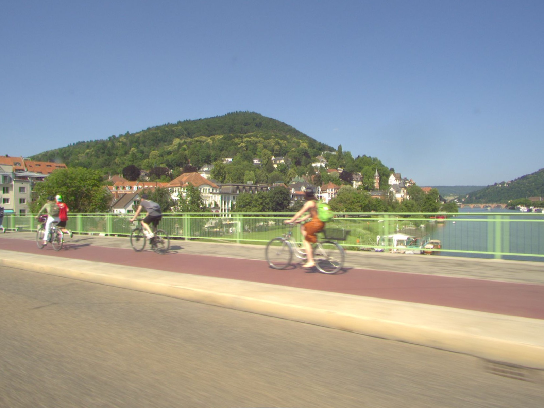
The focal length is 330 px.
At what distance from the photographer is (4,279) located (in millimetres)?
7223

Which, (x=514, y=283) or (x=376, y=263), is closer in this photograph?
(x=514, y=283)

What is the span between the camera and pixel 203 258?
337 inches

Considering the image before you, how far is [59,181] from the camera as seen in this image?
57.1 metres

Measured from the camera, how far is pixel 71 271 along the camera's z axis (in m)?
7.52

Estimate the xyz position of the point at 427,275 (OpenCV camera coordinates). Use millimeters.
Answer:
(2936, 1300, 6377)

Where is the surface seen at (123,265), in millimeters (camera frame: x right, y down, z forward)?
(-3525, 1406, 7808)

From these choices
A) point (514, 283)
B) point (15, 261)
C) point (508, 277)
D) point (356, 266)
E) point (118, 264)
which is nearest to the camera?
point (514, 283)

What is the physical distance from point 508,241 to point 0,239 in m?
18.4

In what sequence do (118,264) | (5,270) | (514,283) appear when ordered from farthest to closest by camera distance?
(5,270) → (118,264) → (514,283)

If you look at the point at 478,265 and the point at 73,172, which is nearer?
the point at 478,265

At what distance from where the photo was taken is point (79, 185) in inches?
2354

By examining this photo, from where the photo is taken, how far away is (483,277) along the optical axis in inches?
241

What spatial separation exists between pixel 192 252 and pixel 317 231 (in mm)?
4664

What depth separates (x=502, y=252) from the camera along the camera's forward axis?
782 centimetres

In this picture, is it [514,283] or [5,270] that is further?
[5,270]

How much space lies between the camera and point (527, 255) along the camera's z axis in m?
7.53

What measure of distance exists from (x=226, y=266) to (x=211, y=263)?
0.63 meters

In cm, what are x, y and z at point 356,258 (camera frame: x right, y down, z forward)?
(208, 130, 830)

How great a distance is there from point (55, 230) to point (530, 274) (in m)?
12.8

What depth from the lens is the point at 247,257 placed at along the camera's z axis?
868 cm

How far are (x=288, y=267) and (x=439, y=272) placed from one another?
9.97ft

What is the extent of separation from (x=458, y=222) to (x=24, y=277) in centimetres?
1027
